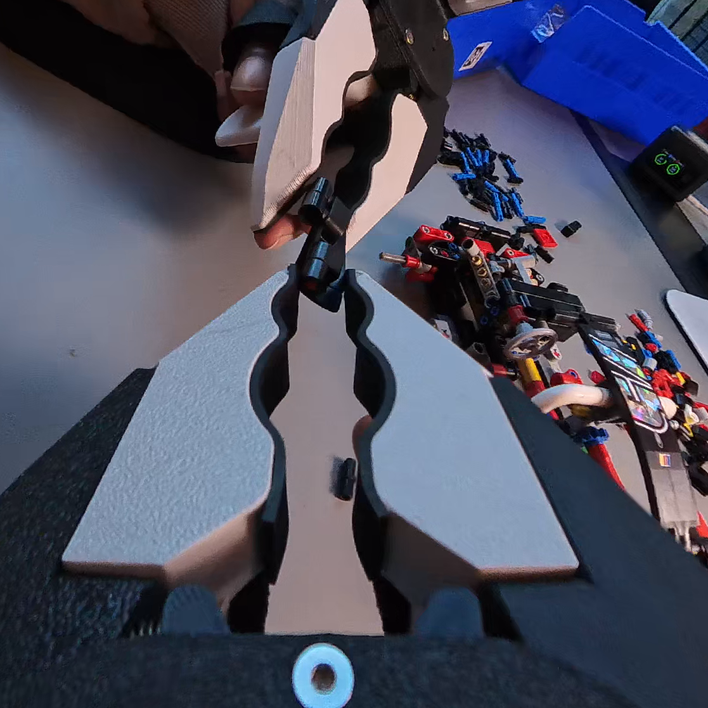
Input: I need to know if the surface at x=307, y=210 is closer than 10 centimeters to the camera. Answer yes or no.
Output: No
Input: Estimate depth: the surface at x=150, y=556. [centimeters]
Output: 6 centimeters
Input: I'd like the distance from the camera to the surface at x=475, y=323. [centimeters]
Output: 28 centimeters
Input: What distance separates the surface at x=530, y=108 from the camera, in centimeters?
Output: 59 centimeters
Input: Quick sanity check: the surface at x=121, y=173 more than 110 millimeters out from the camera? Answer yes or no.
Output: Yes
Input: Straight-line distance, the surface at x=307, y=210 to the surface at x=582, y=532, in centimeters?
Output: 11 centimeters
